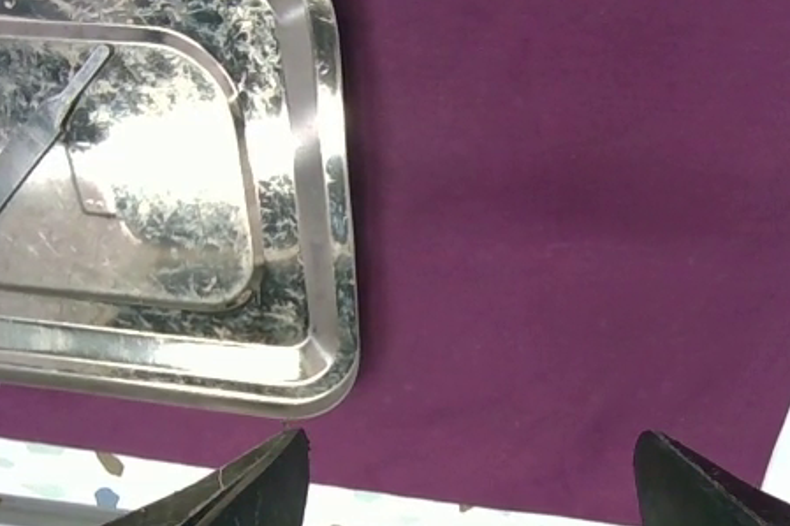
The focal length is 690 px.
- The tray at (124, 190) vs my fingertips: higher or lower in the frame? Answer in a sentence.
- The tray at (124, 190) is higher in the frame.
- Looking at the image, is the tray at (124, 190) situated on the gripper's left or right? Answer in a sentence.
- The answer is left.
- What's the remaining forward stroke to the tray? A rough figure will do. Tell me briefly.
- About 0.11 m.
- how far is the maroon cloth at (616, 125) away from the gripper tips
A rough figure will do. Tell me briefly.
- 0.10 m from the fingertips.
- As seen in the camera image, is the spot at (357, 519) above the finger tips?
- No.
